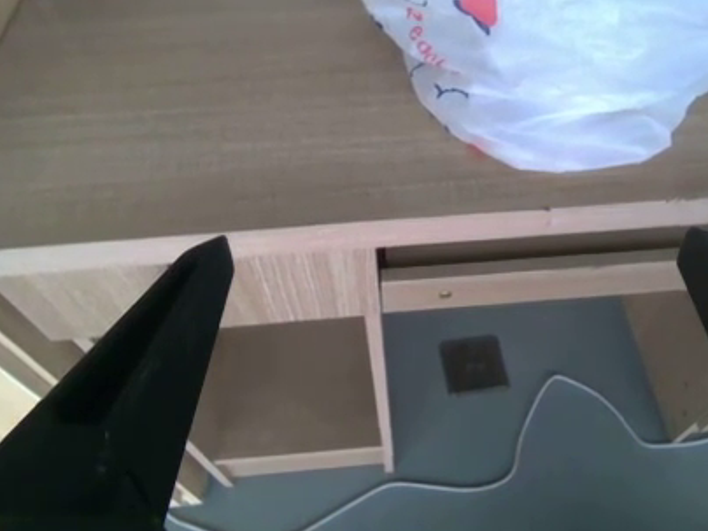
Prompt: Is the spot at 247,484 farther from the camera than the bag seen at 542,39?
Response: Yes

Prompt: What's the camera depth reading for the spot at 547,225?
Response: About 39.7cm

Prompt: How far into the scene is the spot at 475,393, counting from the camera?
Response: About 105.7cm

Prompt: Can you tell me whether the spot at 552,67 or the spot at 342,477 is closer to the camera?
Response: The spot at 552,67

Prompt: camera to the spot at 568,274 longer than camera to the spot at 416,365?
Response: No

Prompt: How far do you reckon the bag seen at 542,39 is from the spot at 547,225?
Response: About 12.7cm

